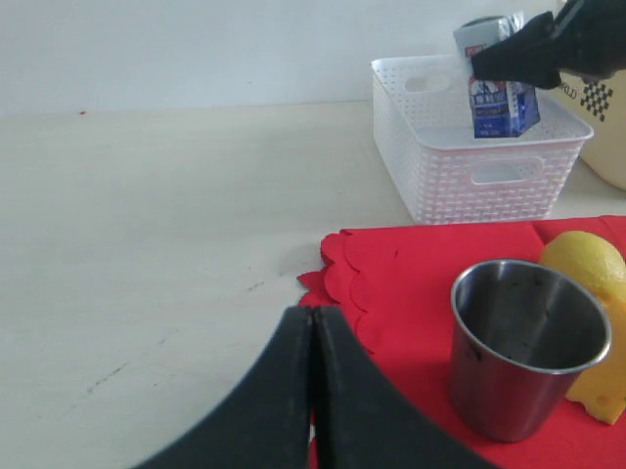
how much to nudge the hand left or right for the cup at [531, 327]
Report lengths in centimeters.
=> Right: 12.9 cm.
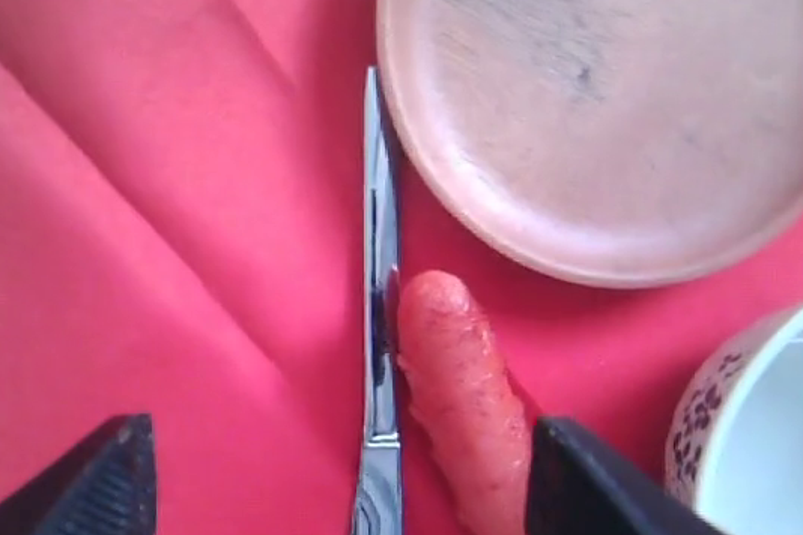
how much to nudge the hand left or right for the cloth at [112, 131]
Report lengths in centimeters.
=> Left: 6.5 cm.
